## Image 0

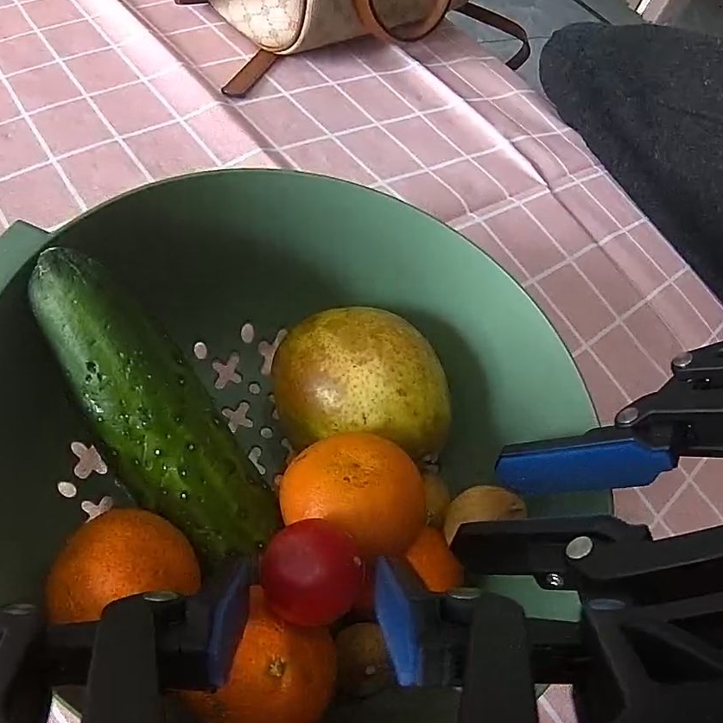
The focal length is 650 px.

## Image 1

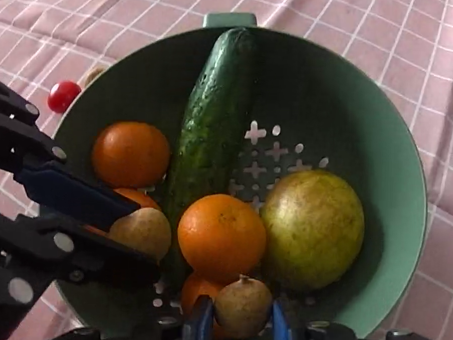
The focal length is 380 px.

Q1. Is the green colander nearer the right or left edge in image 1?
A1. right

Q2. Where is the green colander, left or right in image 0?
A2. left

